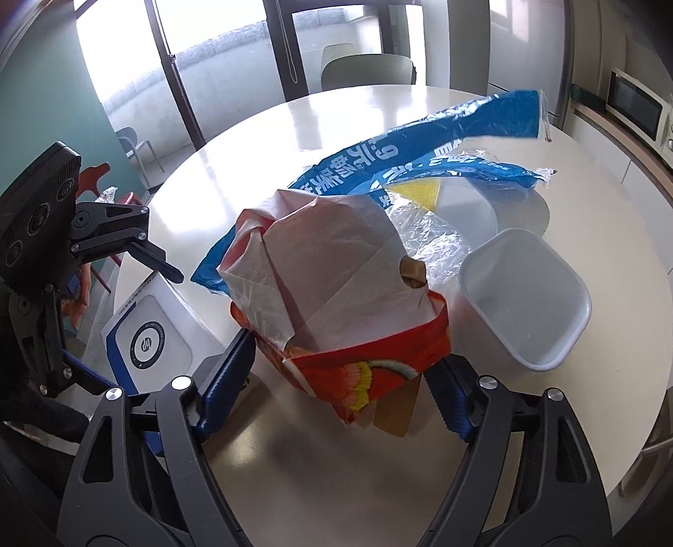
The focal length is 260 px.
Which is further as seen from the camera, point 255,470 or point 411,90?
point 411,90

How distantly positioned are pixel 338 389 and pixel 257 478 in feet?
0.289

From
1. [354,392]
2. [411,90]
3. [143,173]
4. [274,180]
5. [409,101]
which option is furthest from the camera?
[143,173]

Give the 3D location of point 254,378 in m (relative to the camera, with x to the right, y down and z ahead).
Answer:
(-0.049, 0.066, 0.141)

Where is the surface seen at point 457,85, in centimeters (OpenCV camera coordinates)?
(74.0, -111.0, 117.6)

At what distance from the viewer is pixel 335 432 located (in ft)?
0.383

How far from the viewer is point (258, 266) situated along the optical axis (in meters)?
0.092

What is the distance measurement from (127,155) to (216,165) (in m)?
2.498

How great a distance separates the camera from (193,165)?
0.357 m

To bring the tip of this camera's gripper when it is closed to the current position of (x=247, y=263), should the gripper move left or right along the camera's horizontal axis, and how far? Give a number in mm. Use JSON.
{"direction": "left", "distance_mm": 34}

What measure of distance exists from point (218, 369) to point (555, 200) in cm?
32.5

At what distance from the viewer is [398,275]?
84mm

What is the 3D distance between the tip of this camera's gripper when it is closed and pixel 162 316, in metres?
0.115

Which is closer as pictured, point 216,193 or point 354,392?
point 354,392

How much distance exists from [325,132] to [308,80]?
2040 millimetres

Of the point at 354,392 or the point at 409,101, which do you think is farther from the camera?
the point at 409,101

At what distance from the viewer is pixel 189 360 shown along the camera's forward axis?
121 mm

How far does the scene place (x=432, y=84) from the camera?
1406mm

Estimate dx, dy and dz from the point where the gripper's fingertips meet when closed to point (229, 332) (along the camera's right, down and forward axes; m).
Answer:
(-0.073, 0.007, 0.033)

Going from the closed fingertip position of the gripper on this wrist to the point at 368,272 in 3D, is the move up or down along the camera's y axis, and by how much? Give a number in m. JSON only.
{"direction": "up", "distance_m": 0.035}

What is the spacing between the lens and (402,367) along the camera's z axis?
7.8cm

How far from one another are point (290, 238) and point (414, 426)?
0.110 metres

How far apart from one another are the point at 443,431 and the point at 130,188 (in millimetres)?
2590

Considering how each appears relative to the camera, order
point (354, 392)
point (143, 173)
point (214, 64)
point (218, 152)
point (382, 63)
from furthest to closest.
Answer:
point (143, 173) > point (214, 64) > point (382, 63) > point (218, 152) > point (354, 392)

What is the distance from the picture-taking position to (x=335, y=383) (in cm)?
8.0

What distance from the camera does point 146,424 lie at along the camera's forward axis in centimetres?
5.4

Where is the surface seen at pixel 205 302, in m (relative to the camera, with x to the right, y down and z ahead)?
(-0.100, 0.026, 0.181)
